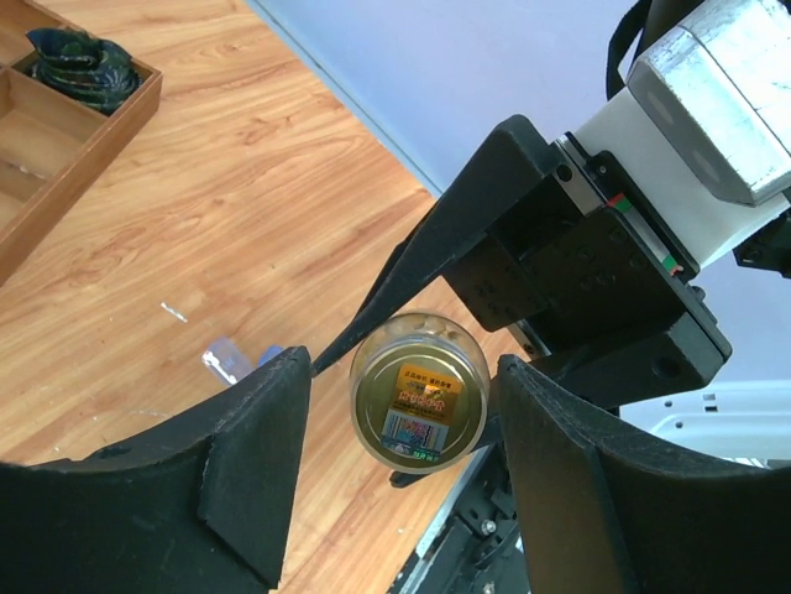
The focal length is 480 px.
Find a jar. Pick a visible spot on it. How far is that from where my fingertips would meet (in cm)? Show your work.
Where the fingertips would meet: at (400, 361), depth ≈ 14.9 cm
Jar: at (418, 370), depth ≈ 13.8 cm
Forward = object depth - fingertip depth = 13.8 - 14.9 = -1.1 cm
Right of the fingertips ≈ 0.5 cm
Down from the fingertips ≈ 0.1 cm
Total distance = sqrt(forward^2 + right^2 + down^2) = sqrt((-1.1)^2 + 0.5^2 + 0.1^2) = 1.2 cm
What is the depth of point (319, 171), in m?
0.585
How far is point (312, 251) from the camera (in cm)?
52.1
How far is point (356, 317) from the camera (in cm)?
18.4
